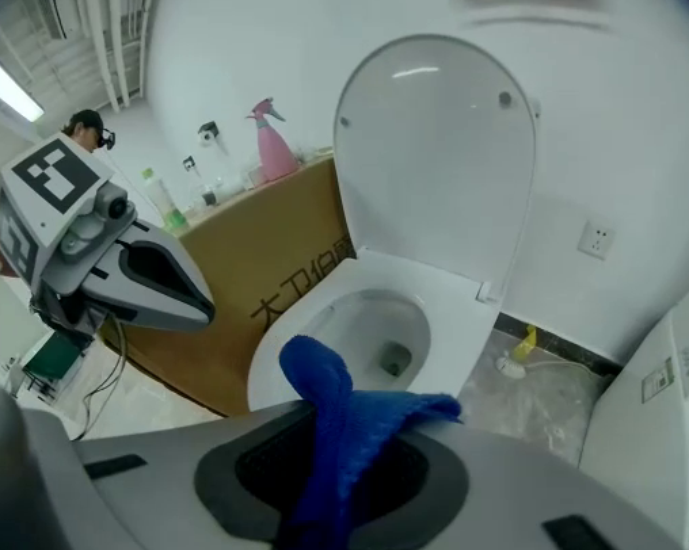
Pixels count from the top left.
Check whether pixel column 404, row 304 lies at a greater depth than pixel column 160, row 396.
A) Yes
B) No
Answer: B
What's the depth to pixel column 179, row 156?
A) 225.7 centimeters
B) 106.9 centimeters
Answer: A
Estimate the distance that separates pixel column 160, row 396 and pixel column 179, row 156.
A) 2907.9 centimeters
B) 649.7 centimeters
C) 307.1 centimeters
D) 1374.5 centimeters
Answer: C
Please tell me the depth of pixel column 219, row 428 as seen from the camera.
A) 3.6 centimeters
B) 9.3 centimeters
C) 5.8 centimeters
D) 2.2 centimeters
Answer: C
